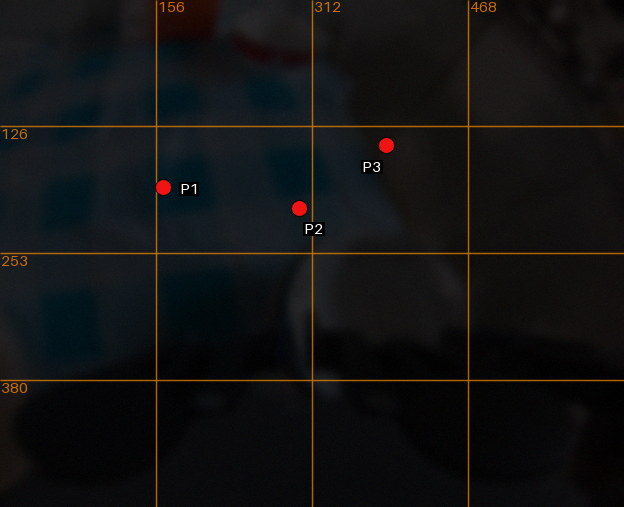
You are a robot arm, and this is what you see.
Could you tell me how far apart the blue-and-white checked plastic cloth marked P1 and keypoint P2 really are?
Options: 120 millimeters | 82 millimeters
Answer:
120 millimeters
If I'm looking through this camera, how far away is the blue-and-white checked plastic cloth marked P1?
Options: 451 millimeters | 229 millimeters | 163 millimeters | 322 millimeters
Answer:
229 millimeters
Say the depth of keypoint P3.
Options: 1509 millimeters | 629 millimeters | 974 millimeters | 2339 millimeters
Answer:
974 millimeters
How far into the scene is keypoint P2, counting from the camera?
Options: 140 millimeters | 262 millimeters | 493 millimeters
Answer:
262 millimeters
